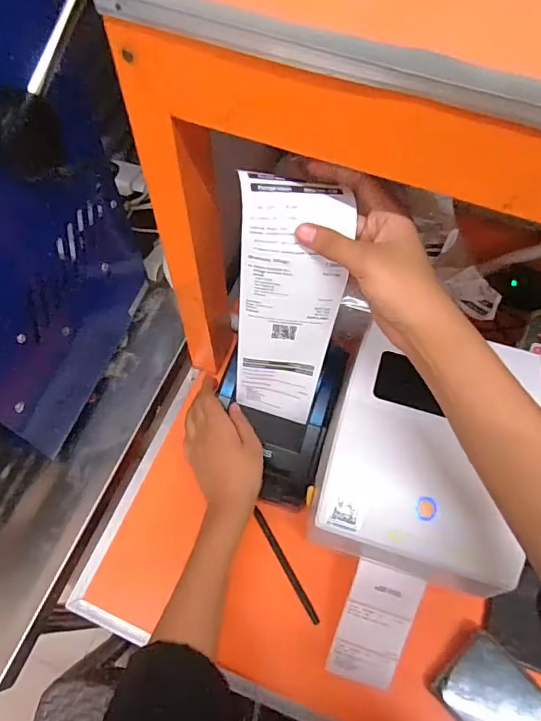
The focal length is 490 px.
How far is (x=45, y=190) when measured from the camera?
40.0cm

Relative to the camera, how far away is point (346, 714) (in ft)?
1.564

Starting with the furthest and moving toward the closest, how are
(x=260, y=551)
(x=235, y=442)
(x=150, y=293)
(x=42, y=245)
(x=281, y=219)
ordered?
1. (x=150, y=293)
2. (x=260, y=551)
3. (x=235, y=442)
4. (x=42, y=245)
5. (x=281, y=219)

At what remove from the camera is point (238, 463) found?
1.524 ft

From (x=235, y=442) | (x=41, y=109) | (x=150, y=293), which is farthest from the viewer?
(x=150, y=293)

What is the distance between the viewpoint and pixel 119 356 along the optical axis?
0.624 meters

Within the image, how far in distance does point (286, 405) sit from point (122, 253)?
0.831ft

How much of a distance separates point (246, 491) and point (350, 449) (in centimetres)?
10.9

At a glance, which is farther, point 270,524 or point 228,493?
point 270,524

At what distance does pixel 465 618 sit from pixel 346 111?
49.5 cm

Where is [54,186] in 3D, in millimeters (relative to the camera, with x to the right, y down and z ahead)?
(-181, -146, 409)

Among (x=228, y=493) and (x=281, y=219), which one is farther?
(x=228, y=493)

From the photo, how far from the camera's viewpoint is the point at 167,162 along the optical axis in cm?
33.4

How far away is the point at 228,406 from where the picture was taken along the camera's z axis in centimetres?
51.6

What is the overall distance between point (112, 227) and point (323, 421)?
11.83 inches

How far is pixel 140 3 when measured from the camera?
0.816 ft

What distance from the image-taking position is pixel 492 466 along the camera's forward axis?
287 millimetres

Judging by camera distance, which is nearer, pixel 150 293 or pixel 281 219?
pixel 281 219

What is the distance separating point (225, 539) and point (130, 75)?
0.355 meters

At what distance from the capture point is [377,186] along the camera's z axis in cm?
32.4

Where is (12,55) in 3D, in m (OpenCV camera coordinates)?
(-0.173, -0.204, 0.327)

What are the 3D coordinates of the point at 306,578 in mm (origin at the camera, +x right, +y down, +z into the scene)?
(38, 232, 519)

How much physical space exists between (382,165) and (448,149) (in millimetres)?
40
